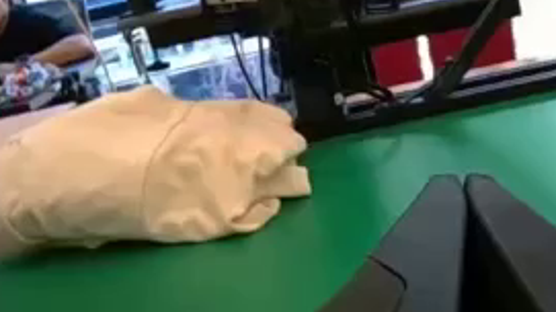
camera-to-pixel (417,177) distance (cm)	62.3
pixel (278,300) range from camera (cm)	49.3
est. distance pixel (456,302) to pixel (362,294) (cm)	1.0
pixel (460,228) range from camera (cm)	8.5
pixel (360,255) farther than pixel (362,294) by (cm)	45.0
